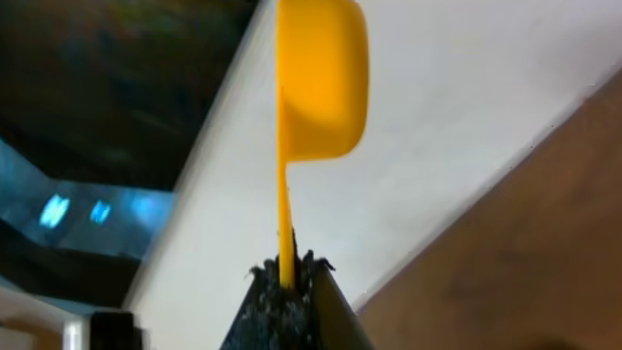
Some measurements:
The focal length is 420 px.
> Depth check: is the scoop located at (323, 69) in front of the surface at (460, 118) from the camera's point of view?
yes
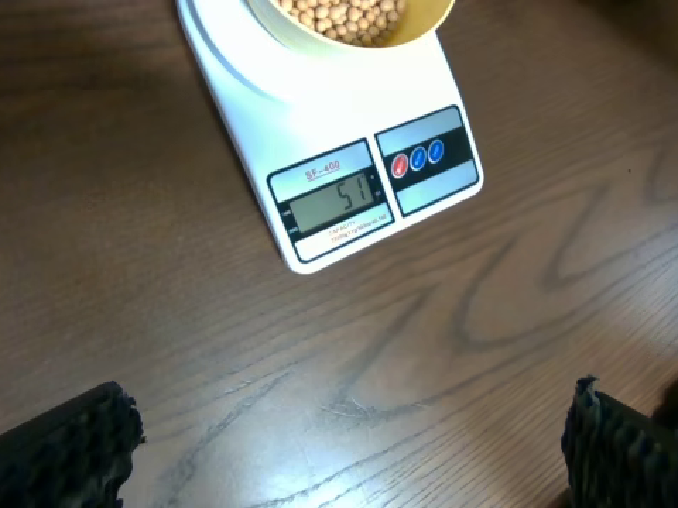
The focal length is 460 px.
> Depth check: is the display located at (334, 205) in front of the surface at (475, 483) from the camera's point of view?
yes
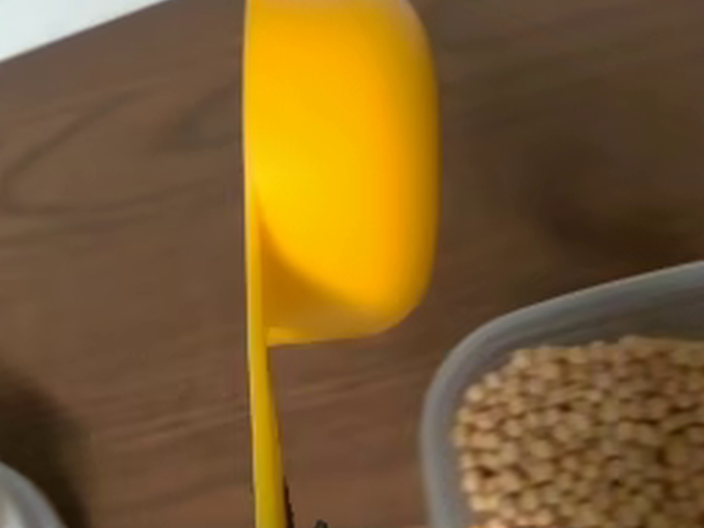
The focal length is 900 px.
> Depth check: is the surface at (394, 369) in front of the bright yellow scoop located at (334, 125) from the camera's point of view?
no
